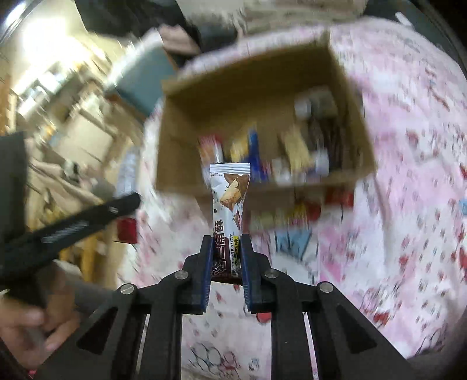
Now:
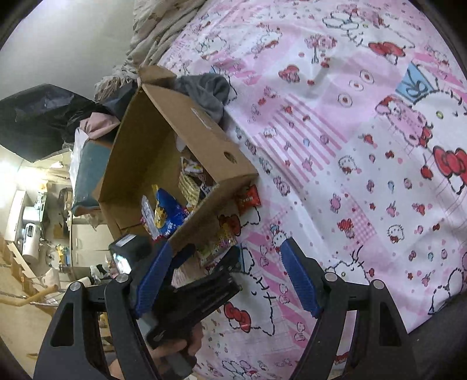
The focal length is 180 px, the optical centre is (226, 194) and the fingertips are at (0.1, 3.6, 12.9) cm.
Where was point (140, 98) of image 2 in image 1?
[316, 54]
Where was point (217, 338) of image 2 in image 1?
[211, 316]
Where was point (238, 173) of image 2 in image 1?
[358, 175]
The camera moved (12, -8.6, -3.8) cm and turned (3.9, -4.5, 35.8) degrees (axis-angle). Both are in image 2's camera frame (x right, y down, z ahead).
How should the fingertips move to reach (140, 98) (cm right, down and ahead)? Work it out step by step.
In image 1: (316, 54)
Lens distortion: too large to triangulate
Depth ≈ 20.7 cm
Right of the camera ≈ -12.1 cm
Down from the camera ≈ -13.6 cm
From the fingertips = (right, down, depth) - fingertips = (-12.1, -13.6, 20.7) - (0.1, 3.6, 12.9) = (-12.2, -17.2, 7.8) cm
Would the fingertips close on that exact spot? no
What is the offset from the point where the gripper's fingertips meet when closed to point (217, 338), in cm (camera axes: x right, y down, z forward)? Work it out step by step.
In image 1: (211, 316)
Lens distortion: too large to triangulate
Depth ≈ 23.9 cm
Right of the camera ≈ -1.5 cm
Down from the camera ≈ 25.0 cm
From the fingertips = (right, down, depth) - fingertips = (-1.5, 25.0, 23.9) - (0.1, 3.6, 12.9) = (-1.6, 21.4, 11.0) cm
Would the fingertips close on that exact spot? no
